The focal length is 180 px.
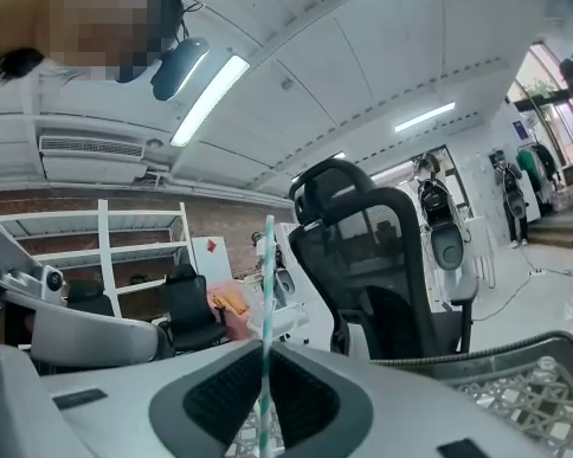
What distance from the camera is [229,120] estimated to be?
2044 mm

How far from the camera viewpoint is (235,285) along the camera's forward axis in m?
2.079

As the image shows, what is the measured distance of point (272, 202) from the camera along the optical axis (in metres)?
4.396

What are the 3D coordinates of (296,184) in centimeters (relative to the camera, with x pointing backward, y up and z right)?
(-55.9, 14.2, 3.2)

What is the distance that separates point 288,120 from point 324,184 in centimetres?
235.5

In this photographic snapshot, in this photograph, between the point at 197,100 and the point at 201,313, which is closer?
the point at 197,100

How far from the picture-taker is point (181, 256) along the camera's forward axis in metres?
2.107

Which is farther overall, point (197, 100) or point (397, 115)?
point (397, 115)

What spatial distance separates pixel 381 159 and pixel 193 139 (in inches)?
159.61

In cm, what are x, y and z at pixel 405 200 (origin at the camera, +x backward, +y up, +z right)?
(-33.7, 6.2, 24.5)

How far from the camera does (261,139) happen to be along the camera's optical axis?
260.2cm

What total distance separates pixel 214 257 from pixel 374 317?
2.125 meters

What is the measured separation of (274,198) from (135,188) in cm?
282.8

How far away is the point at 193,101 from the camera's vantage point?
1.574 metres

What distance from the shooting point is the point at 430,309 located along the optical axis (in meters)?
0.364

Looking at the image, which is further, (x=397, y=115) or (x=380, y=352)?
(x=397, y=115)

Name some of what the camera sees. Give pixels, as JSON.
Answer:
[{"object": "teal-and-white striped straw", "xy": [268, 350]}]

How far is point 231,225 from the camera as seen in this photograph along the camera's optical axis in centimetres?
335.5
